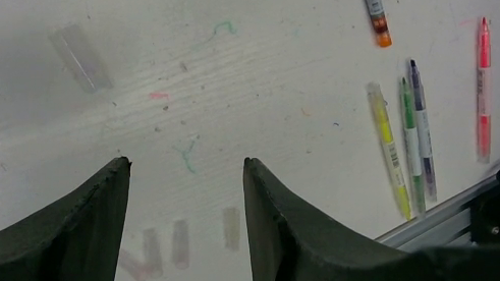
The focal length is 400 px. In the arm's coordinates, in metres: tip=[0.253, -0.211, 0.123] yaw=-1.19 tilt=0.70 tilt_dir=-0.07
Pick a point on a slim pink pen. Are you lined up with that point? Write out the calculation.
Slim pink pen: pixel (485, 36)
Spot straight below the gripper: (137, 98)
Offset right in the image ≈ 0.312 m
Offset up in the image ≈ 0.034 m
Image right, in the arm's axes = (cos(yaw), sin(yaw)) = (cos(-1.19), sin(-1.19)) = (0.372, -0.928)
Image up, in the arm's axes = (-sin(yaw), cos(yaw)) = (0.928, 0.372)
Move = offset right × image right + offset up × image up = 0.312 × (0.372, -0.928) + 0.034 × (0.928, 0.372) = (0.148, -0.277) m
Target = tip + move = (0.253, -0.211) + (0.148, -0.277) = (0.401, -0.488) m
Distance to move = √(0.148² + (-0.277)²) = 0.314 m
Lined up (within 0.02 m)? 0.314 ≥ 0.02, so no
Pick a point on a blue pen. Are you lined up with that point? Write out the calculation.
Blue pen: pixel (419, 94)
Spot straight below the gripper: (137, 98)
Offset right in the image ≈ 0.238 m
Offset up in the image ≈ -0.014 m
Image right, in the arm's axes = (cos(yaw), sin(yaw)) = (cos(-1.19), sin(-1.19)) = (0.372, -0.928)
Image up, in the arm's axes = (-sin(yaw), cos(yaw)) = (0.928, 0.372)
Move = offset right × image right + offset up × image up = 0.238 × (0.372, -0.928) + (-0.014) × (0.928, 0.372) = (0.076, -0.226) m
Target = tip + move = (0.253, -0.211) + (0.076, -0.226) = (0.329, -0.437) m
Distance to move = √(0.076² + (-0.226)²) = 0.238 m
Lined up (within 0.02 m)? 0.238 ≥ 0.02, so no
